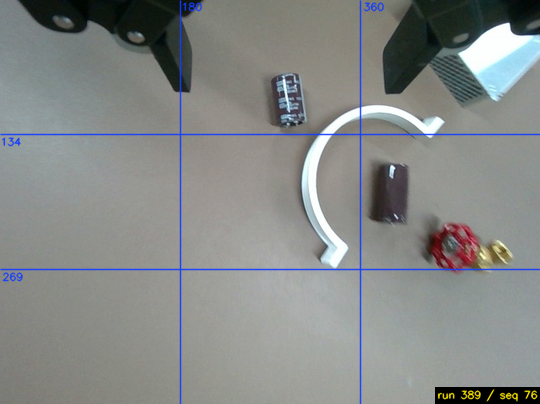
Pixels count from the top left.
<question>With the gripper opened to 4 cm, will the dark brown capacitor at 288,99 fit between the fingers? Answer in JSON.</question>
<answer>{"result": true}</answer>
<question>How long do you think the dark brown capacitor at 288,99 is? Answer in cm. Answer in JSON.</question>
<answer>{"result_cm": 5.0}</answer>
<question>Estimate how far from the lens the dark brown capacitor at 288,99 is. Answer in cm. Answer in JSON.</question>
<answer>{"result_cm": 31.4}</answer>
